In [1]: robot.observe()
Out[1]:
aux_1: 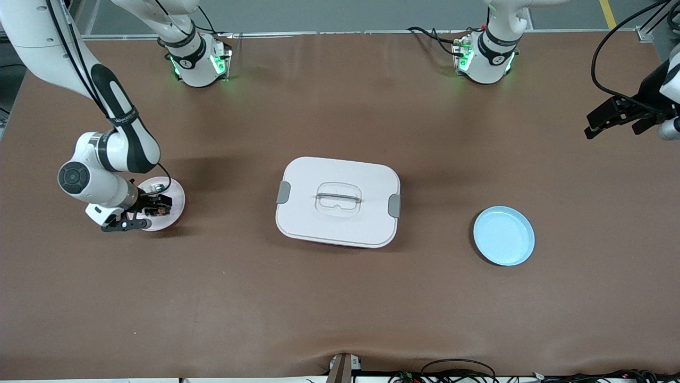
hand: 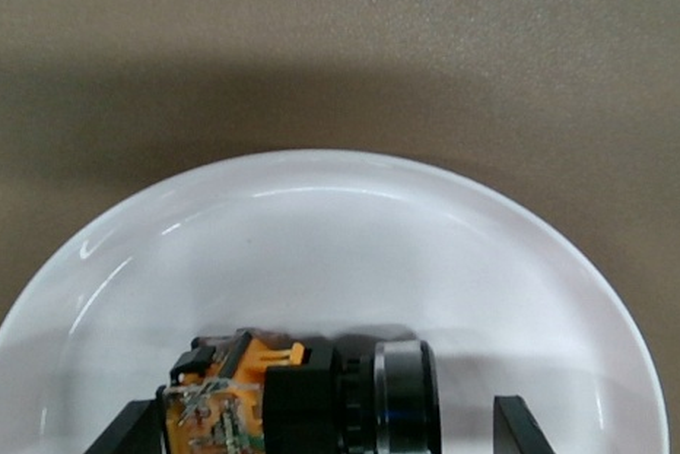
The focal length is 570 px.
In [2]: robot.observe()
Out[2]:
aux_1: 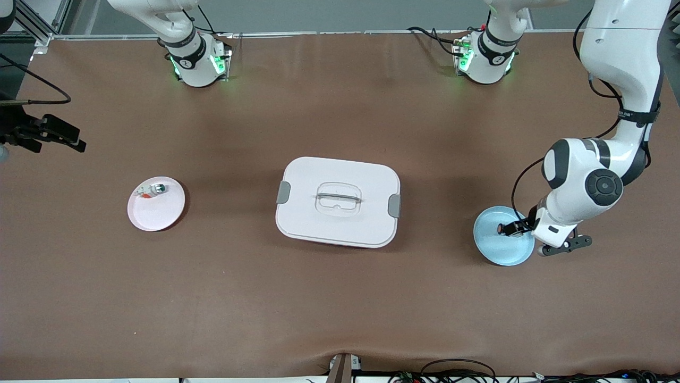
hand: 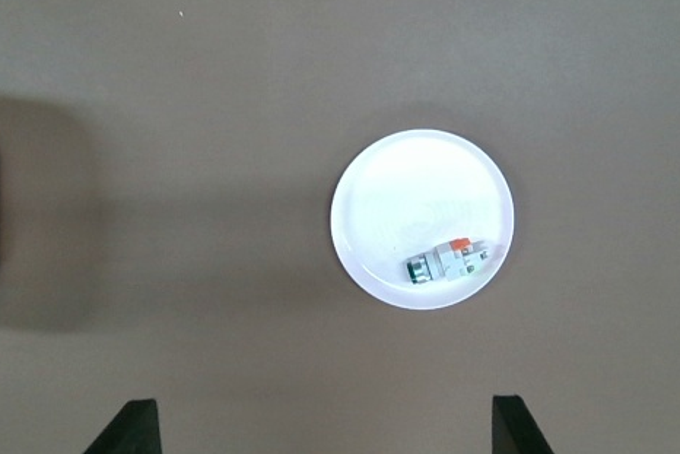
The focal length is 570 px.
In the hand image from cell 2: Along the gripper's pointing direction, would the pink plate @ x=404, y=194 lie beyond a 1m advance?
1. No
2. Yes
1. No
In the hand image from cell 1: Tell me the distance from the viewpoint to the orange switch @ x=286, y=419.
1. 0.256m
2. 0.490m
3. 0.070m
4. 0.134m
4. 0.134m
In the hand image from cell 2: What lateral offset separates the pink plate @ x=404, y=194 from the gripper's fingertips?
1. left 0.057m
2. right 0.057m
2. right 0.057m
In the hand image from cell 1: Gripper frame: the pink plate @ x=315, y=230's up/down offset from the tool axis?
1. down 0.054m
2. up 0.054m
2. up 0.054m
